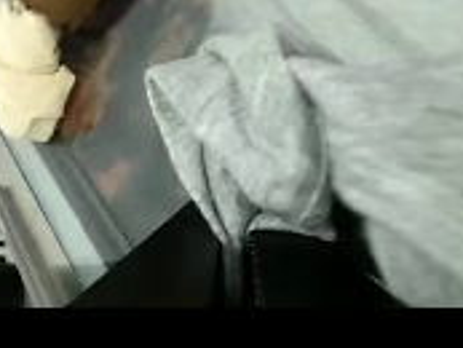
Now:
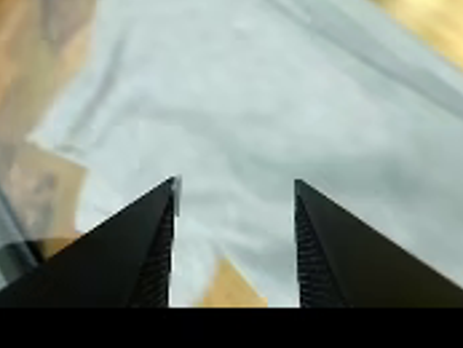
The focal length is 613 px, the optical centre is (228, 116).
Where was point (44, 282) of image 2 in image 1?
on the gripper
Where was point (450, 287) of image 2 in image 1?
on the gripper
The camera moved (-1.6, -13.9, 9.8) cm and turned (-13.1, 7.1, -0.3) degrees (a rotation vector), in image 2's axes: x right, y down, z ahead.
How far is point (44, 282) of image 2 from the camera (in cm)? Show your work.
Same point in image 1: it moves with the camera, so can't triangulate
Depth ≈ 14.6 cm
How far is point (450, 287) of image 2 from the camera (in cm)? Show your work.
Same point in image 1: it moves with the camera, so can't triangulate
Depth ≈ 14.7 cm
